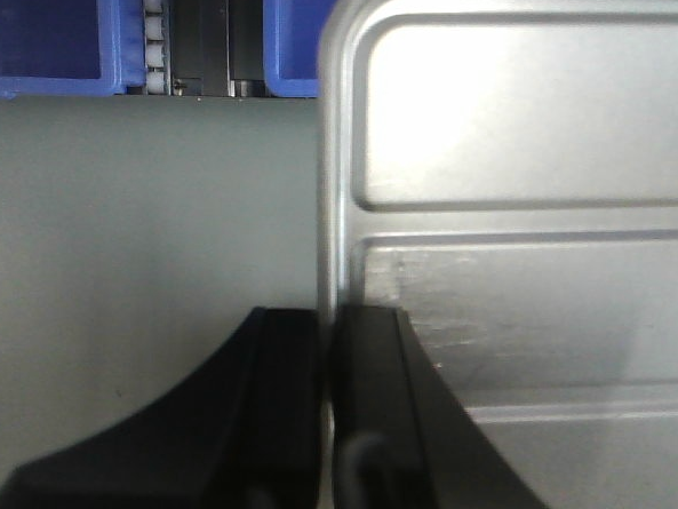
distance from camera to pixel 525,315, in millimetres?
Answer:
Depth: 134 mm.
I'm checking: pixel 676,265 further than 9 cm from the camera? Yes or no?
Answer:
Yes.
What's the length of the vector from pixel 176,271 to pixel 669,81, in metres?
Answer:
It comes to 0.858 m.
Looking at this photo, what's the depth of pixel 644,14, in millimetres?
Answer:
114 mm.
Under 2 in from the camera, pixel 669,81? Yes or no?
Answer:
No.
